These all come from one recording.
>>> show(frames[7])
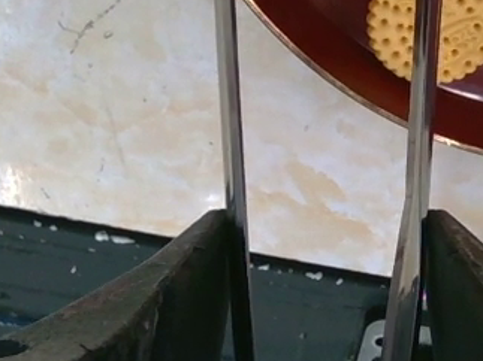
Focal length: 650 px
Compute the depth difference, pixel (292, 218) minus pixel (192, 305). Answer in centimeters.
Roughly 18.6 centimeters.

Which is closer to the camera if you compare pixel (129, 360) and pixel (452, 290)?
Pixel (129, 360).

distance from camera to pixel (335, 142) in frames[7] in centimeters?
Roughly 26.6 centimeters.

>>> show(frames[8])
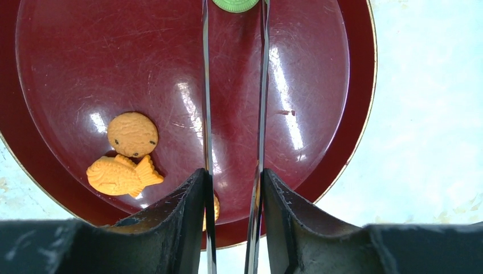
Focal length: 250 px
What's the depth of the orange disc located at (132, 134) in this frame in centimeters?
Roughly 21.5 centimeters.

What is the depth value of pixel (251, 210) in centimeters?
Roughly 23.1 centimeters.

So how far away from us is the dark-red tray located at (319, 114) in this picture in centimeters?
Roughly 22.5 centimeters.

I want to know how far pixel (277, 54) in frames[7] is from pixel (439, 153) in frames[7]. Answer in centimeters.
Roughly 7.8 centimeters.

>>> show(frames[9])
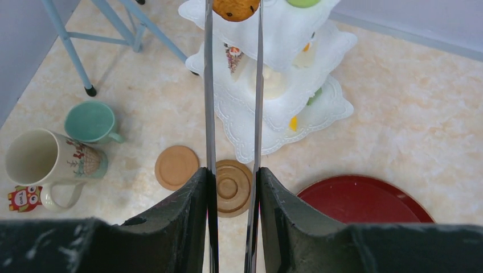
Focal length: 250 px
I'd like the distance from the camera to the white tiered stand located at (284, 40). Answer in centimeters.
Roughly 25.1 centimeters.

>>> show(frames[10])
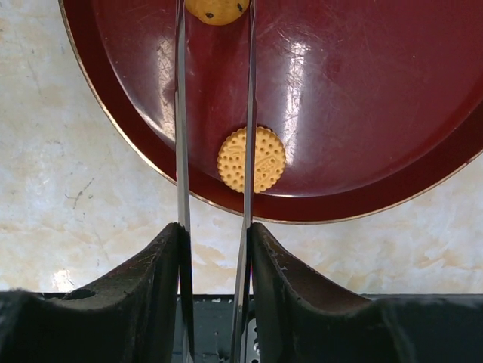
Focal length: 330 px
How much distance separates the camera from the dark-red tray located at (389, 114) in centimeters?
Roughly 23.7 centimeters.

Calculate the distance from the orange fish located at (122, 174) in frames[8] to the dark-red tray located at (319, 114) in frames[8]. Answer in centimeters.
Roughly 18.4 centimeters.

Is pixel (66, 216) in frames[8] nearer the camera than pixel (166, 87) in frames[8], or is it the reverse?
Pixel (166, 87) in frames[8].

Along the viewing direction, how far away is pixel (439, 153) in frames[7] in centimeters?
Roughly 26.0 centimeters.

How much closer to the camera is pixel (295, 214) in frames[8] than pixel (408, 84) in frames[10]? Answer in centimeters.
14.9 centimeters.

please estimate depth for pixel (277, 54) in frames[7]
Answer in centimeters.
Roughly 25.0 centimeters.

